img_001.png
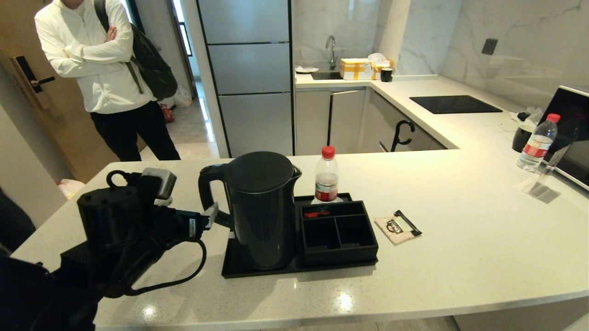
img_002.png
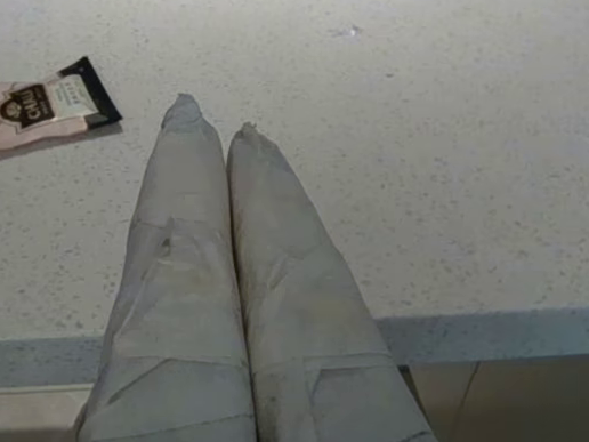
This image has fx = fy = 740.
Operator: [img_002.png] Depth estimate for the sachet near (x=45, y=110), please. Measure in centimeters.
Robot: 48.6
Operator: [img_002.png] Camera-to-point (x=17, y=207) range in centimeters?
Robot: 41.8
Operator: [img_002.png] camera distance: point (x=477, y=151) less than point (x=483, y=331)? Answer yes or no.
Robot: no
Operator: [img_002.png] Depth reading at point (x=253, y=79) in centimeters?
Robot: 54.6
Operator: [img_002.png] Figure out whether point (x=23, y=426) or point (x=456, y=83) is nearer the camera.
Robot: point (x=456, y=83)
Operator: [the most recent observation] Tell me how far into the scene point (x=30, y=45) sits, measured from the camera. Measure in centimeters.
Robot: 56.1
